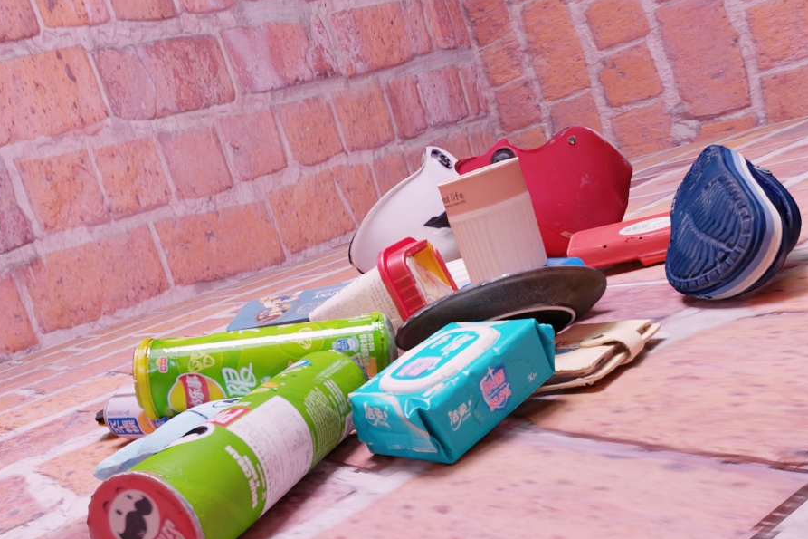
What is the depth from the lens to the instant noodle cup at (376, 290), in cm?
82.8
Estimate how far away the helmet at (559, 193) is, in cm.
111.7
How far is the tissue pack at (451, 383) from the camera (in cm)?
56.0
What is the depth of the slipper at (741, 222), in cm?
74.8
